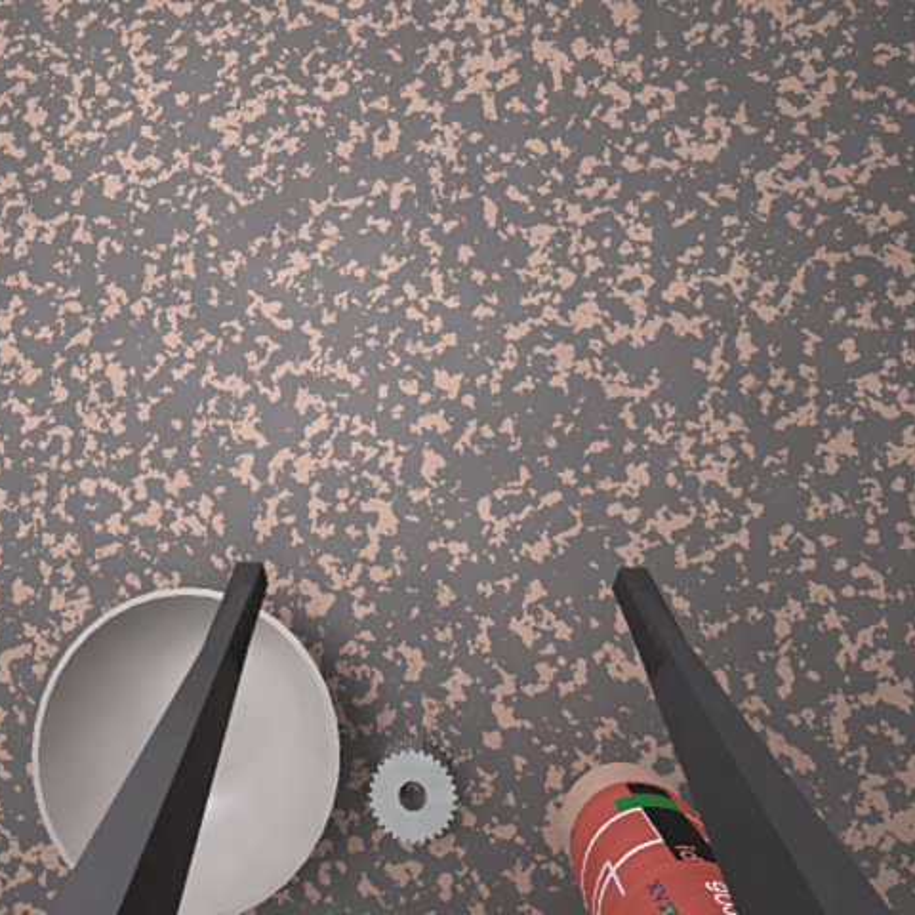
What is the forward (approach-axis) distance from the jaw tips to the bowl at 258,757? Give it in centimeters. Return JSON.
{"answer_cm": 1.4}
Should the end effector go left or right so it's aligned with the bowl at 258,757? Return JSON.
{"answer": "left"}
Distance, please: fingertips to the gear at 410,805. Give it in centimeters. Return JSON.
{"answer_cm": 16.2}
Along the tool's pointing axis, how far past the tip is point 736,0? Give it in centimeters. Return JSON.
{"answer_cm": 27.5}
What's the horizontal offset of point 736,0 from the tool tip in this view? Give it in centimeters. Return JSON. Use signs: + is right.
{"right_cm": 17.4}
